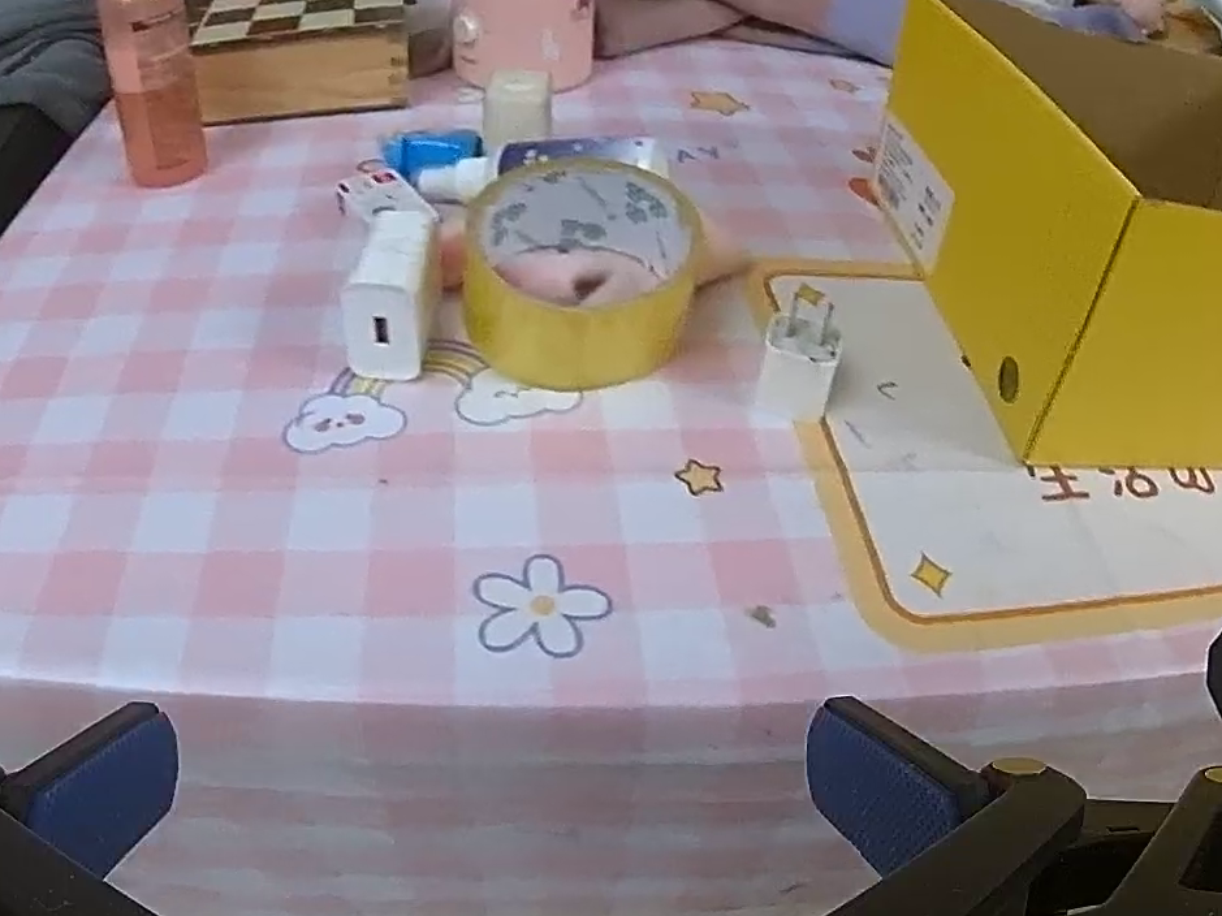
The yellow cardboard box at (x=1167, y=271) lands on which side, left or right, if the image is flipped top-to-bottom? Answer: right
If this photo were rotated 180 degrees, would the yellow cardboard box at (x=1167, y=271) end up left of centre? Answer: yes
